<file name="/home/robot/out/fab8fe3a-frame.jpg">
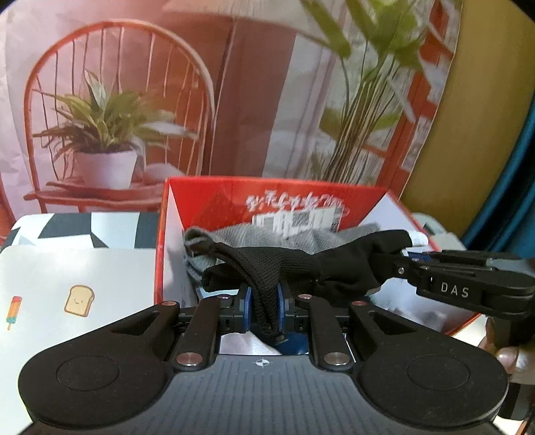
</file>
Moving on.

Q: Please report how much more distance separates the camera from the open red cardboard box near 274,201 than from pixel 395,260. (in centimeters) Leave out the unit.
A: 8.9
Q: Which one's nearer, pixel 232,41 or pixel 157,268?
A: pixel 157,268
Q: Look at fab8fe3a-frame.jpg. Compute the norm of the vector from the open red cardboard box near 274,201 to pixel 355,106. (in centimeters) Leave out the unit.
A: 29.6
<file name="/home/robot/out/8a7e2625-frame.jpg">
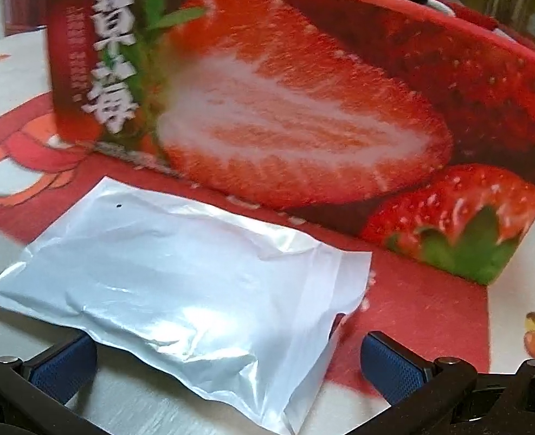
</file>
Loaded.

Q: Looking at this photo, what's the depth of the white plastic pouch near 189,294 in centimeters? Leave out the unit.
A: 14.0
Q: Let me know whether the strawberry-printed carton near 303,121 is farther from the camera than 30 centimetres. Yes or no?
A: No
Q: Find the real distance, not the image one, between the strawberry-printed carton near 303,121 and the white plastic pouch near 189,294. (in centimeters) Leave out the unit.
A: 10.4
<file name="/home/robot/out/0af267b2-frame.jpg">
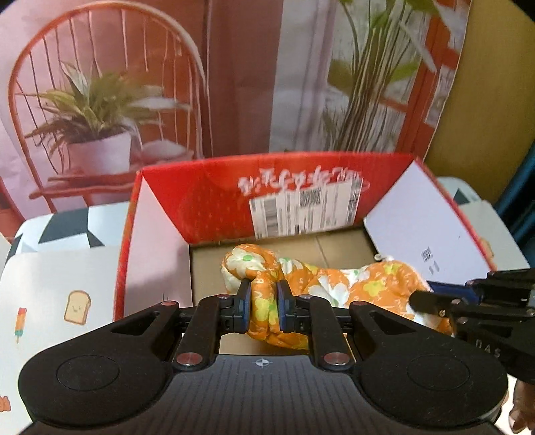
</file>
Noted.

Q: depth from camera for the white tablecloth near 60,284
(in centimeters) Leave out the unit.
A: 24.0
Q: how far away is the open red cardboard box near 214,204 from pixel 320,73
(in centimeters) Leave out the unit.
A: 28.0
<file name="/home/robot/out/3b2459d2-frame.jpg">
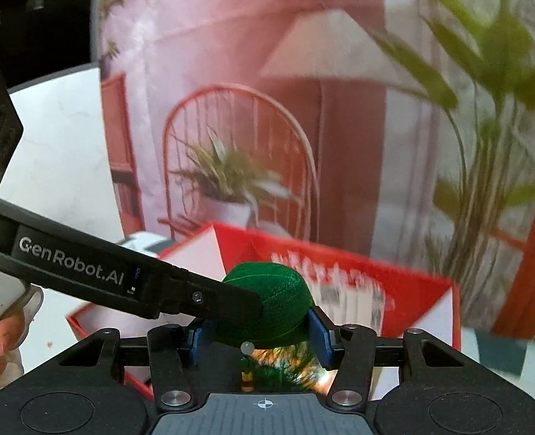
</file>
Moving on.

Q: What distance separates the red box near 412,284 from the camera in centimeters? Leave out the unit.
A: 27.0
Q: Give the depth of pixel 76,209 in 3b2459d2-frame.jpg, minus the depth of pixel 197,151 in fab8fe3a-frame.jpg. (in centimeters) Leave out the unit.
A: 60.0
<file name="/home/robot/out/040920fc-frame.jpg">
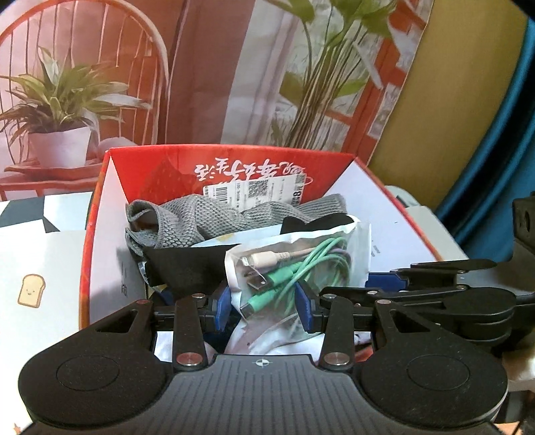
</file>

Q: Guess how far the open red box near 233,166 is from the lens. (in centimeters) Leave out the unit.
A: 25.4
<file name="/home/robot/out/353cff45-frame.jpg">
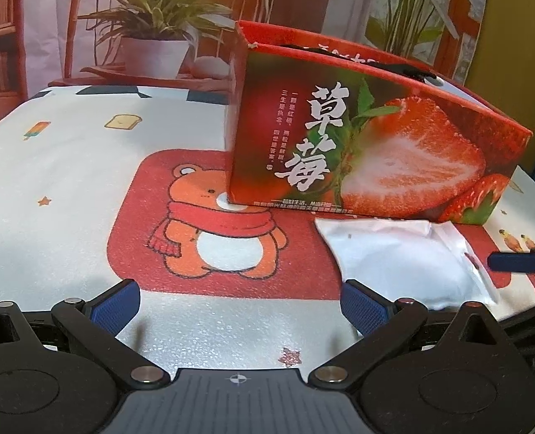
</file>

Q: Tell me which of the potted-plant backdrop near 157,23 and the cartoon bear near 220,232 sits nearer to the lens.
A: cartoon bear
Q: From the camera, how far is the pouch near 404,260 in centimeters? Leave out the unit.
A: 21.2
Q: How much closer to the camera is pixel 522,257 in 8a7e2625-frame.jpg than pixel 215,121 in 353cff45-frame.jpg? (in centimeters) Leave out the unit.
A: 12.4
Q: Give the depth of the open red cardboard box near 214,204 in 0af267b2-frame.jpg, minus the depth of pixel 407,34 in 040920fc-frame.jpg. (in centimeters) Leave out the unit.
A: -9.8
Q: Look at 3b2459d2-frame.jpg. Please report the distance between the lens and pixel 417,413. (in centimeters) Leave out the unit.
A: 4.4
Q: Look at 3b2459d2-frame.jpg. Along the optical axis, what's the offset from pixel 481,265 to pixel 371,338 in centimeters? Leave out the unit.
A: -31.2
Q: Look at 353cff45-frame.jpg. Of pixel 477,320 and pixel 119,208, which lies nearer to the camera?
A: pixel 477,320
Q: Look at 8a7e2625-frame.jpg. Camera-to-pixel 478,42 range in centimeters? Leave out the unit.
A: 14.4
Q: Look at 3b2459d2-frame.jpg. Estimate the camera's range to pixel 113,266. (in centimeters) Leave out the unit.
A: 6.9
